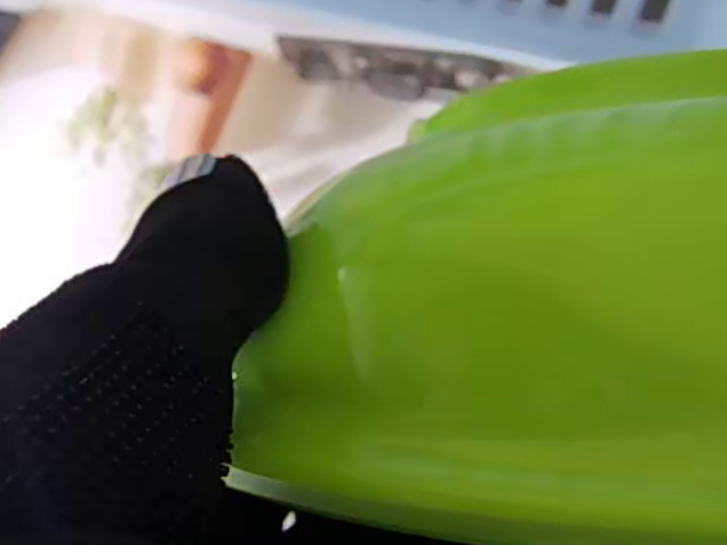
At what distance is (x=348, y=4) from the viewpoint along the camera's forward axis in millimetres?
399

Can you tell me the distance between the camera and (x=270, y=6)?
41.9cm

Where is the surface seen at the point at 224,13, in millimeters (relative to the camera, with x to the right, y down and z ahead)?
(-147, -272, 785)

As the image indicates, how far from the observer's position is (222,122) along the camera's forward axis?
0.766 m

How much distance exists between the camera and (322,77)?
27.69 inches

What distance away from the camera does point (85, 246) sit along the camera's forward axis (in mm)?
818

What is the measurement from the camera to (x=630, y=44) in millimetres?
334

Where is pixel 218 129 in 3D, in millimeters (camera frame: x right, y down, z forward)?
(-148, -145, 766)

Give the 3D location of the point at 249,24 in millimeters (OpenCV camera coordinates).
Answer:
(-117, -254, 770)

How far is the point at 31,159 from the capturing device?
0.855m

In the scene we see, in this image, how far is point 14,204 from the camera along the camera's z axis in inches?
33.74

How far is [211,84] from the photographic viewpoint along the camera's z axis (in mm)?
784
